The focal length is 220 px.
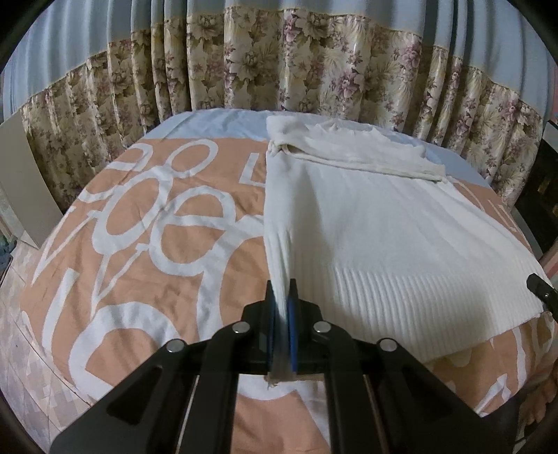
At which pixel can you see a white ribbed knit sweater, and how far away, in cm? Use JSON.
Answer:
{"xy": [377, 223], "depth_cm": 22.3}

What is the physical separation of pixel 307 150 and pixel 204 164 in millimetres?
177

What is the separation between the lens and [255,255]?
0.724ft

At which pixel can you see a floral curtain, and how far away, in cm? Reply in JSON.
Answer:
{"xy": [279, 59], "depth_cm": 64.4}

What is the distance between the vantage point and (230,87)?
64.7 centimetres

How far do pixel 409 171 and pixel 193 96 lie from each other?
82.8cm

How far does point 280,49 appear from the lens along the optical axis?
1.988 ft

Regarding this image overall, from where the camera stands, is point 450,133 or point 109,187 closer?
point 109,187

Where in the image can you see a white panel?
[21, 182]

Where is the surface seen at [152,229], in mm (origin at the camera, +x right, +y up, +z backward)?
(-160, 0, -237)

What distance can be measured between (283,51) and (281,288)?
0.84 metres

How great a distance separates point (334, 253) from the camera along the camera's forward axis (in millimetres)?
188

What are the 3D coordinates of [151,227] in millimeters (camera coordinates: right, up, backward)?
(-162, 3, -239)

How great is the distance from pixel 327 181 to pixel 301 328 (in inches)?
8.82

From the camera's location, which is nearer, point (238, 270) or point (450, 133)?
point (238, 270)

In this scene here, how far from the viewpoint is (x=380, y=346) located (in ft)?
0.21

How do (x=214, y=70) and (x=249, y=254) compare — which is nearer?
(x=249, y=254)

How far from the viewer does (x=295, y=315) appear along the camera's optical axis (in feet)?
0.29

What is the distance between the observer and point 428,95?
1.847 ft

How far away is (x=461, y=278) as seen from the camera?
0.17 meters
